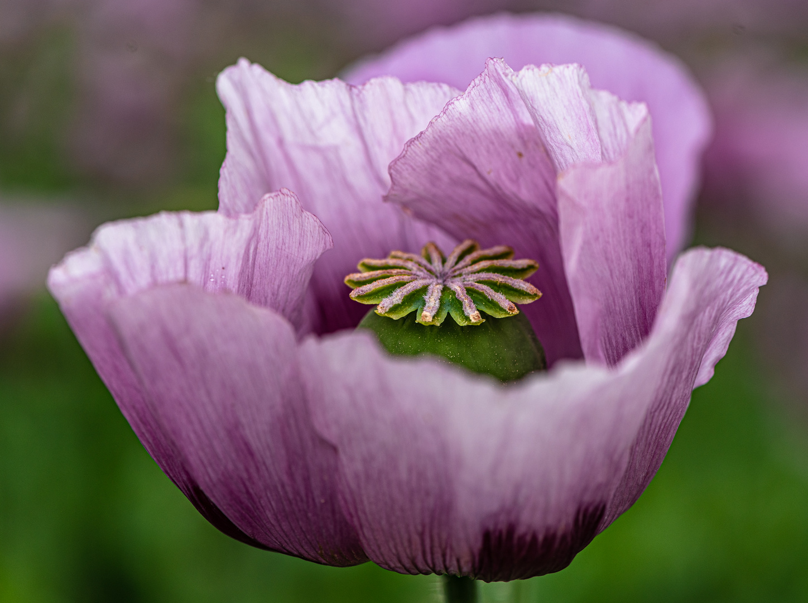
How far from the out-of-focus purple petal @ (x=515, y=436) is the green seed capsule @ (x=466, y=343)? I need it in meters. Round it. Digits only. 0.03
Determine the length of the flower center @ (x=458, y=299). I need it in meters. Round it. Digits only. 0.02
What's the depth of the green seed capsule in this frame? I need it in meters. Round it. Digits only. 0.17
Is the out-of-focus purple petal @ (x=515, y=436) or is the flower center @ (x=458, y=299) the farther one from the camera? flower center
